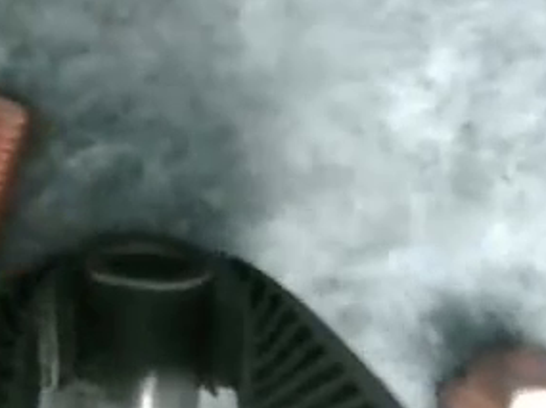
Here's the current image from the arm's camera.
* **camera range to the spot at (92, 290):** 10.7 cm
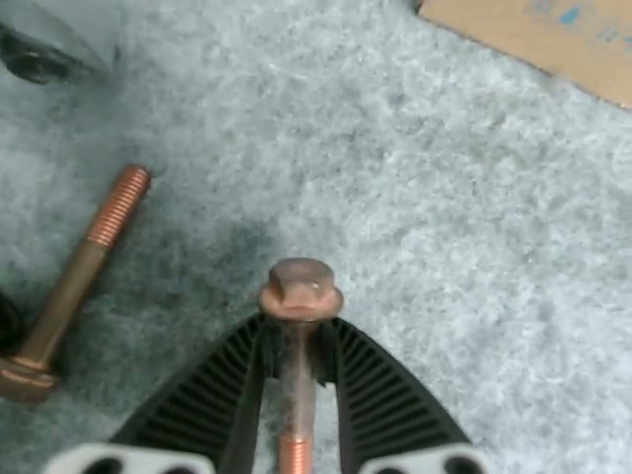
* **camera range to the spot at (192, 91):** 15.3 cm
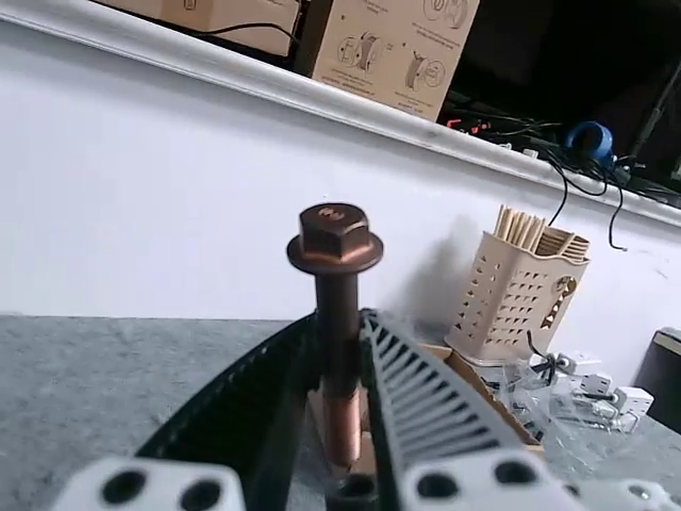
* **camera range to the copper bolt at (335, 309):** 11.7 cm
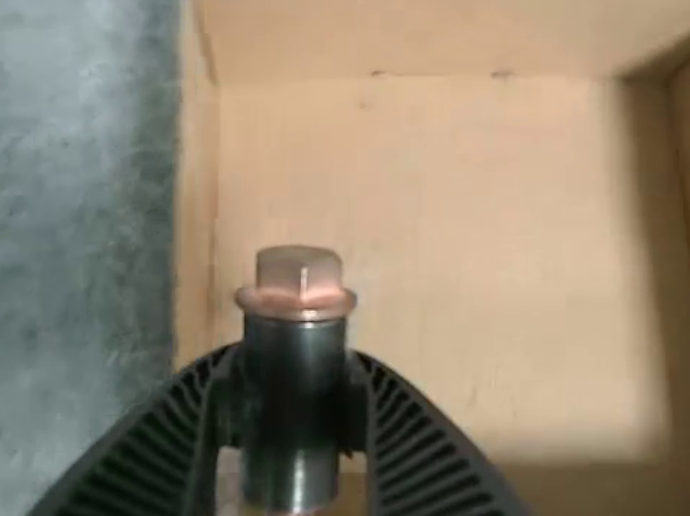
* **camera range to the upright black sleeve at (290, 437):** 11.6 cm
